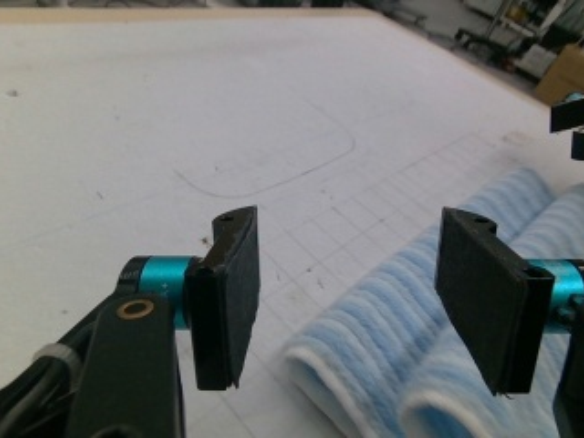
What is the direct line distance between point x=271, y=344 and point x=8, y=26 in centimetres? 30.4
Can you tell how far point x=329, y=176 is from the camera in centimetres? 26.2
Compute the depth of point x=519, y=72 in camera coordinates. Answer in centimetres. 302.0
Between point x=8, y=26 and point x=26, y=194, which is at greater depth? point x=8, y=26
